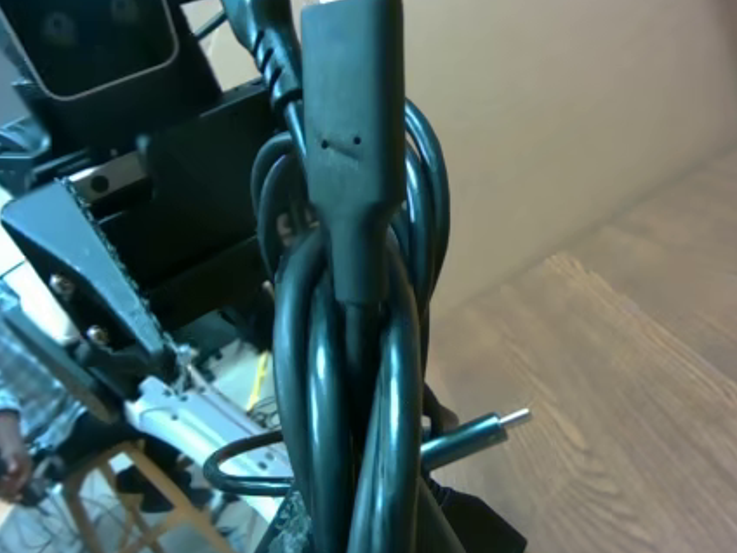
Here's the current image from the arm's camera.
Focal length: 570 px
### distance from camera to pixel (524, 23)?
88.9 cm

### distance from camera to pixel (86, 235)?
15.2 cm

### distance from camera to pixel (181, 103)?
19.4 cm

